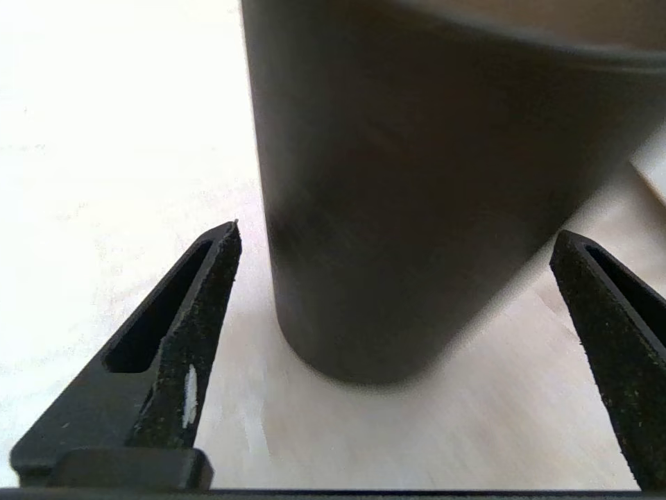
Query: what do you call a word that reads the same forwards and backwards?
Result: it's called a palindrome.
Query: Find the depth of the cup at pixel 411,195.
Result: ~7.5 centimeters
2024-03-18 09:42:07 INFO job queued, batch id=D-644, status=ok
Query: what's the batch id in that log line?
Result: it's D-644.
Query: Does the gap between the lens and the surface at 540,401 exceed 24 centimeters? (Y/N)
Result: N
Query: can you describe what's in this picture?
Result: a close-up, slightly blurry view of a dark cup-like container on a pale surface, with two black gripper fingers on either side of it.
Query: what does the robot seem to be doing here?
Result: it looks like the gripper is lining up to grab the object between its open fingers.
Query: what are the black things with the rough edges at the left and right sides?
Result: they're the fingers of the gripper.
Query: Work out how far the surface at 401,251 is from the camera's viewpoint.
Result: ~8.7 centimeters
